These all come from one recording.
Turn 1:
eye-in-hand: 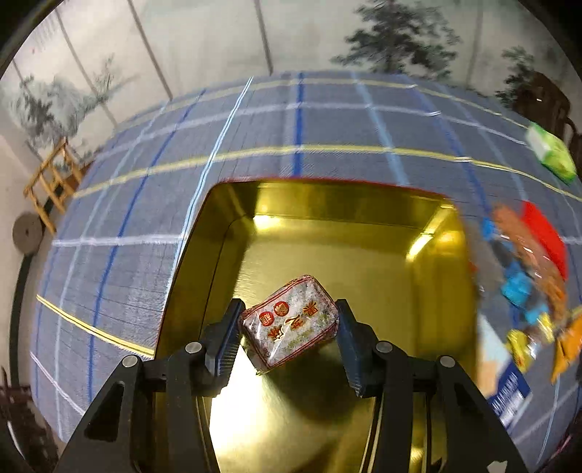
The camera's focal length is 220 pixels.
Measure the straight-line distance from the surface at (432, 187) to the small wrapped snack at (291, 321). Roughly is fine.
188 mm
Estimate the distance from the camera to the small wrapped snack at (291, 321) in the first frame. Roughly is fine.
105 mm
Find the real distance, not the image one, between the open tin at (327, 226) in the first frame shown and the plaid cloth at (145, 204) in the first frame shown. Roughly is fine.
209 mm
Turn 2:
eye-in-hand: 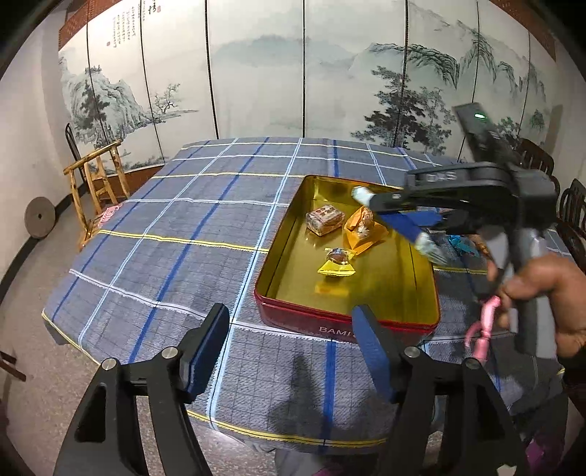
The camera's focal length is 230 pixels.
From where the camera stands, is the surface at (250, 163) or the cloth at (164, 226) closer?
the cloth at (164, 226)
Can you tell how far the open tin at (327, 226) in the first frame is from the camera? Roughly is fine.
175 mm
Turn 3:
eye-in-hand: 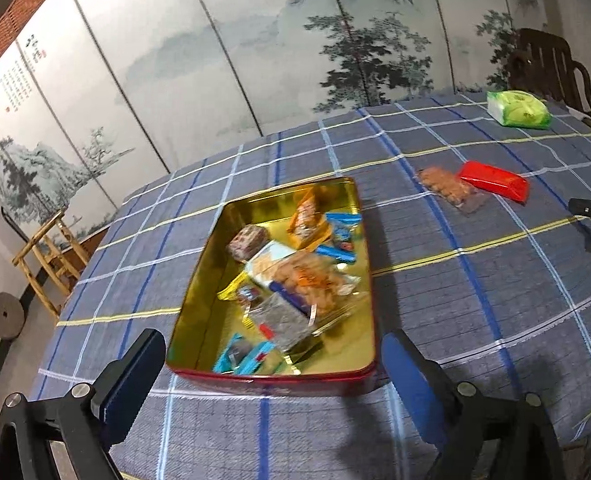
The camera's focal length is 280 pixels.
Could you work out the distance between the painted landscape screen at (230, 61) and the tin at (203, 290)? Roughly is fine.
1026 mm
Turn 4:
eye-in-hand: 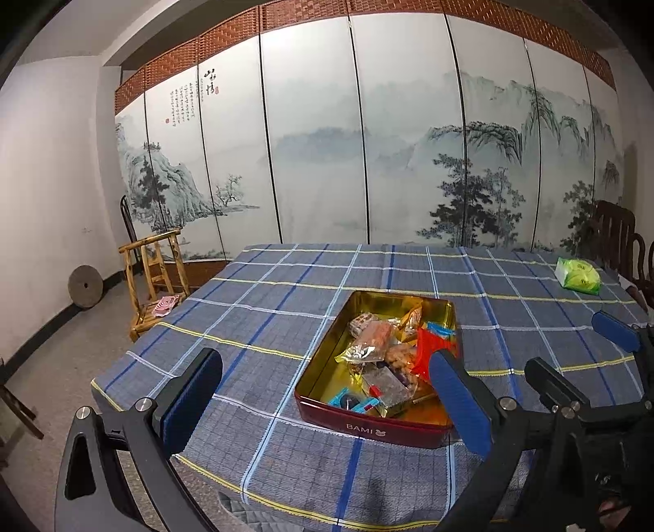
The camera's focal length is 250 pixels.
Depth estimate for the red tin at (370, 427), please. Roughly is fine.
222 mm
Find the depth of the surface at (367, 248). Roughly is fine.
742 mm
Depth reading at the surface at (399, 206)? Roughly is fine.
1165 mm
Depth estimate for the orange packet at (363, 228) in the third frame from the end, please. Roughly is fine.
287 mm
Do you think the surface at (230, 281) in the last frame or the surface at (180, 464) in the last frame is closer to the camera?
the surface at (180, 464) in the last frame
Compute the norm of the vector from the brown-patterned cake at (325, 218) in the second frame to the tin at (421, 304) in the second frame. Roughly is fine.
168 mm
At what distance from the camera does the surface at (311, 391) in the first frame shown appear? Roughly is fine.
123 mm
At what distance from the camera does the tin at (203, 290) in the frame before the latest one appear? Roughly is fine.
284 mm
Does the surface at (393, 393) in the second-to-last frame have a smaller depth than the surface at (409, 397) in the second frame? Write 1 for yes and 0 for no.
0
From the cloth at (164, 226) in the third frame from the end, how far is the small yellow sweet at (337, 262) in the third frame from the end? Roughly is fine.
286 mm
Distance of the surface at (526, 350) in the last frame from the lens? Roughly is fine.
303 mm
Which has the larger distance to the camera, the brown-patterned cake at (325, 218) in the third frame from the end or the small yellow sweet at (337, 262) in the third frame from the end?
the brown-patterned cake
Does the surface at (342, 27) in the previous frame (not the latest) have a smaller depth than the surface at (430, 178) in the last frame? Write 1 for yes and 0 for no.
1
